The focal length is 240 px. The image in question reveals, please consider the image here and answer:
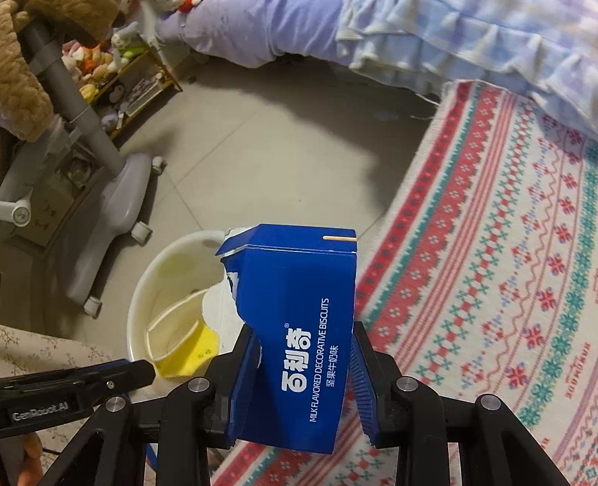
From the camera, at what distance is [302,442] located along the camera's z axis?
97 mm

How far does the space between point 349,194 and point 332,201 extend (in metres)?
0.046

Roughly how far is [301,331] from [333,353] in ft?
0.055

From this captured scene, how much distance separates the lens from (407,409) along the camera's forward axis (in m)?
0.062

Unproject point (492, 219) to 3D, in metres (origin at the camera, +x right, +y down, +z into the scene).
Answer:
(0.178, -0.024, 0.189)

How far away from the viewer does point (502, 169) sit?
202mm

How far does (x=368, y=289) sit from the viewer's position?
0.666 feet

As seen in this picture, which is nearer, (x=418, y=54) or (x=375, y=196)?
(x=418, y=54)

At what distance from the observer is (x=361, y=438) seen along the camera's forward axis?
15.1 cm

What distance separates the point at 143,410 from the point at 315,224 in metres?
0.593

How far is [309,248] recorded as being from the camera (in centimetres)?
11.0

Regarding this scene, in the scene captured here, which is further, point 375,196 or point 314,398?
point 375,196

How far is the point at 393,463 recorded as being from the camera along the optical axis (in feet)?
0.437

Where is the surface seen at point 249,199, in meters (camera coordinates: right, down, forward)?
(-0.145, -0.129, 0.740)

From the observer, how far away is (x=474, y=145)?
0.222 metres

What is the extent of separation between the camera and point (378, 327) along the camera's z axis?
18.7cm

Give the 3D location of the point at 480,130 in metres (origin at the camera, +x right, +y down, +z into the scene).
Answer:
(0.207, -0.131, 0.222)

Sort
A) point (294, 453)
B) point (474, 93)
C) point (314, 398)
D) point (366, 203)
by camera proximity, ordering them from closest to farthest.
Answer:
point (314, 398), point (294, 453), point (474, 93), point (366, 203)

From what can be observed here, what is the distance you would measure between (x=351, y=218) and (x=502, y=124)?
1.395 feet

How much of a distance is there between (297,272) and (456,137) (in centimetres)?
25.3

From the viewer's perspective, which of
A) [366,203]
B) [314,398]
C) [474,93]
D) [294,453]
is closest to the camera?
[314,398]

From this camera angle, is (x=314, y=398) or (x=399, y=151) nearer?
(x=314, y=398)

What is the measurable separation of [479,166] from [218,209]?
0.700m
